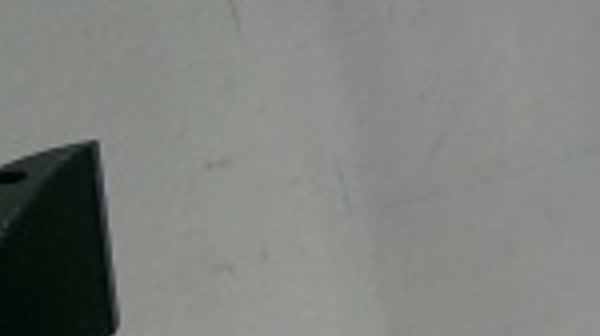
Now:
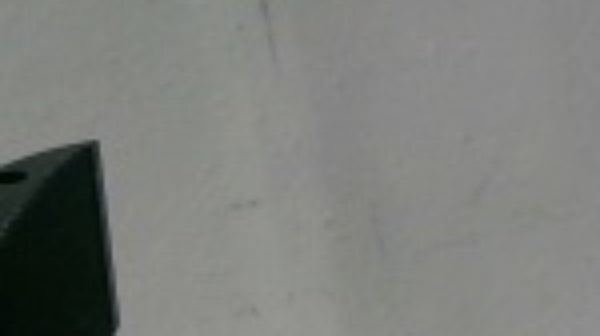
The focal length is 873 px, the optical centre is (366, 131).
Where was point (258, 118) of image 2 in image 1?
[223, 80]
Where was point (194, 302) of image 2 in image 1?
[172, 260]
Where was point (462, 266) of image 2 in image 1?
[426, 219]
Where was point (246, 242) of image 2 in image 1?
[218, 200]
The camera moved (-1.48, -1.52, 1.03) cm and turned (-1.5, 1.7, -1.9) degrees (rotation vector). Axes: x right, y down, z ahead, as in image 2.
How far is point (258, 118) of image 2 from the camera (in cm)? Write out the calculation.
Match in image 1: (223, 80)
Lens distortion: small
Corrected for the turn = (223, 80) rotated by (1.5, -1.7, 1.9) degrees = (198, 52)
Disparity in y = 52 − 118 = -66 px
Pixels from centre = 52 − 131 = -79 px
Depth = (focal length × move down − pixels from centre × move ahead) ÷ disparity = (873 × (-1.52) − (-79) × 1.03) ÷ (-66) = (-1326.96 − (-81.37)) ÷ (-66) = -1245.59 ÷ (-66) = 18.9 cm
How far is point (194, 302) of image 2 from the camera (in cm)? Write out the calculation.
Match in image 1: (172, 260)
Lens distortion: small
Corrected for the turn = (172, 260) rotated by (1.5, -1.7, 1.9) degrees = (142, 231)
Disparity in y = 231 − 302 = -71 px
Pixels from centre = 231 − 131 = 100 px
Depth = (focal length × move down − pixels from centre × move ahead) ÷ disparity = (873 × (-1.52) − 100 × 1.03) ÷ (-71) = (-1326.96 − 103) ÷ (-71) = -1429.96 ÷ (-71) = 20.1 cm
